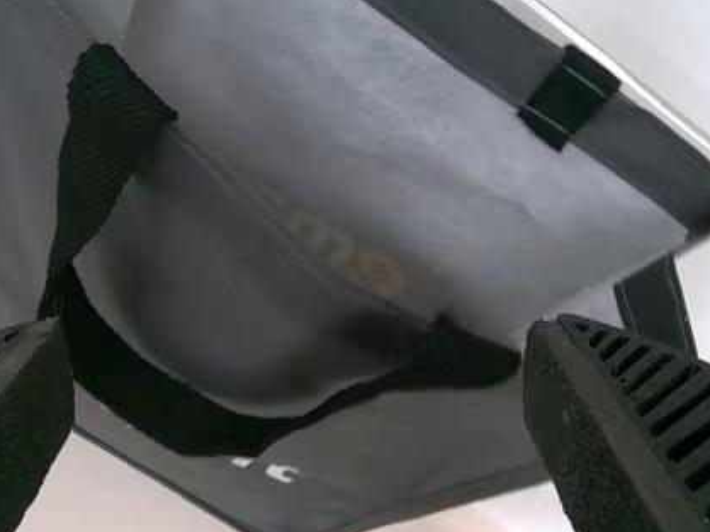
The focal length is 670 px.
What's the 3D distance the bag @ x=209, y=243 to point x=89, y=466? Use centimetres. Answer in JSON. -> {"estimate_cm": 37.0}
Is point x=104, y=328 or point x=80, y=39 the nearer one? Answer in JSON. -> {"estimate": "point x=80, y=39"}
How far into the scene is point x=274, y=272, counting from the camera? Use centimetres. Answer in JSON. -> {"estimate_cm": 18.7}
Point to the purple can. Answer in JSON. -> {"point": null}
